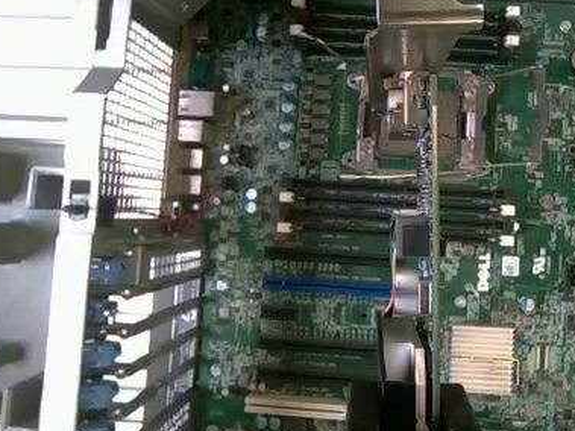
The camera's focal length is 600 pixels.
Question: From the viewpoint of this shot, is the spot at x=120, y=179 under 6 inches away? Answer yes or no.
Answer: no

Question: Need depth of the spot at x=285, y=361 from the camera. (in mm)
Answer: Looks like 421 millimetres.

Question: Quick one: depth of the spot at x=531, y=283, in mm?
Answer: Approximately 386 millimetres.

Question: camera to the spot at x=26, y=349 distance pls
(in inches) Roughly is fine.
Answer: Approximately 19 inches.

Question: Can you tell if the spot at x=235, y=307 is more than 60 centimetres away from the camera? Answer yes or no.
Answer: no

